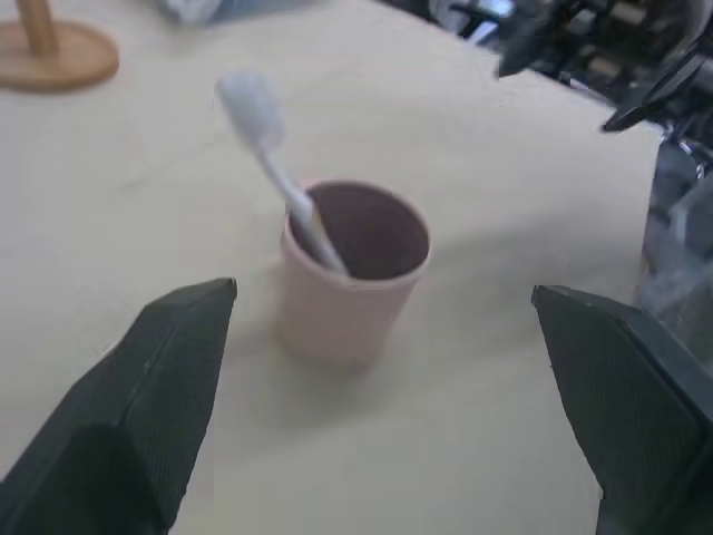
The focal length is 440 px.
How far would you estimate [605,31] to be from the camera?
26.2cm

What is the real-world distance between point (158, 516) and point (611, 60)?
32.0 cm

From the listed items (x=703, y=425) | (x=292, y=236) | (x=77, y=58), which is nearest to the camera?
(x=703, y=425)

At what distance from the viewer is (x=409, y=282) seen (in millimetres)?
228

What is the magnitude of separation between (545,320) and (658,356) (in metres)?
0.033

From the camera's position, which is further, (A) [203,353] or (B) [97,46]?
(B) [97,46]

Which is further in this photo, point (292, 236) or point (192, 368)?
point (292, 236)

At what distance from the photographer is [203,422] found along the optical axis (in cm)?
8.0

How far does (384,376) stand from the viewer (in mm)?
271

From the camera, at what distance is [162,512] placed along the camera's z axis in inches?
2.57

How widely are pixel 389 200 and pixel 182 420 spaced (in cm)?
19.8

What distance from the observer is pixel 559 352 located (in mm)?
90

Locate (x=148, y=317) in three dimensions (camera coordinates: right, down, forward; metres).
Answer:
(-0.036, 0.008, 0.075)

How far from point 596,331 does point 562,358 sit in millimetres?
12

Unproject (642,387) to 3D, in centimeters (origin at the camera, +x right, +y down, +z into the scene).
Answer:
(4.3, 1.8, 6.6)

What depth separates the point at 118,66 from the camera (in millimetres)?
447

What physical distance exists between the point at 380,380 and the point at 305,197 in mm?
121

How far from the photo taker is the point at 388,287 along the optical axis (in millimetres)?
223

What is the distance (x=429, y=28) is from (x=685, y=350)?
0.743 metres

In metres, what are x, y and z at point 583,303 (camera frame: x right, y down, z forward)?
(0.044, 0.007, 0.084)

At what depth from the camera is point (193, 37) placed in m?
0.512

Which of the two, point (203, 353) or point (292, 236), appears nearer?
point (203, 353)

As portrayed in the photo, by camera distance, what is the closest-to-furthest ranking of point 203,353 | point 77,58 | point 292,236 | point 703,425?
point 703,425, point 203,353, point 292,236, point 77,58
